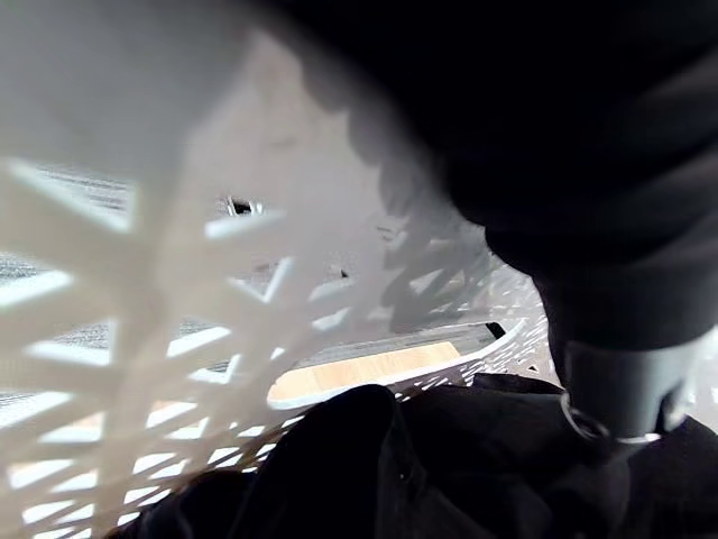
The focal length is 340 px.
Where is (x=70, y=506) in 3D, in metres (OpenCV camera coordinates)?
(-0.060, 0.045, 0.067)

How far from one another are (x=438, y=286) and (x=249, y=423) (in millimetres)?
59

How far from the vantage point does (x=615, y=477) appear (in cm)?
8.8

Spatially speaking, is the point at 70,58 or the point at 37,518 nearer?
the point at 70,58

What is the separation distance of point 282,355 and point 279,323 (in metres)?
0.011

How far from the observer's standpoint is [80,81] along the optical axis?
29mm

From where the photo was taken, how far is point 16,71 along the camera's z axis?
0.090 feet

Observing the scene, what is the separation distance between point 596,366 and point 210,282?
79 millimetres

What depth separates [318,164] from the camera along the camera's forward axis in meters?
0.045

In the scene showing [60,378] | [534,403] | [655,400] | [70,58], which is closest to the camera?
[70,58]

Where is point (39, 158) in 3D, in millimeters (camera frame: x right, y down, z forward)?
(-31, -11, 32)

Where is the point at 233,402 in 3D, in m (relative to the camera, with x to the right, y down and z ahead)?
(-0.029, 0.026, 0.073)

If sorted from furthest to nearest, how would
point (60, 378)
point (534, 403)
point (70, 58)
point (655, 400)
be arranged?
point (534, 403) > point (655, 400) > point (60, 378) > point (70, 58)

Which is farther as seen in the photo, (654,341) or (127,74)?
(654,341)

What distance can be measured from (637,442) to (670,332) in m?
0.039

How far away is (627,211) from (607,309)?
23 mm

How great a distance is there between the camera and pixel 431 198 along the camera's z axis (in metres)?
0.061

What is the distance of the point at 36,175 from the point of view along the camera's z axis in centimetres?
3.2

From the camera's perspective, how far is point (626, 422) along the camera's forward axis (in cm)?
7.9

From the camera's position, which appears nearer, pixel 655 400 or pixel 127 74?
pixel 127 74

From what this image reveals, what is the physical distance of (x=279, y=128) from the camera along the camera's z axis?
4.0 cm

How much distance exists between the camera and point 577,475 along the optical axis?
89 mm

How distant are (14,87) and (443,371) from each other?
0.429 ft
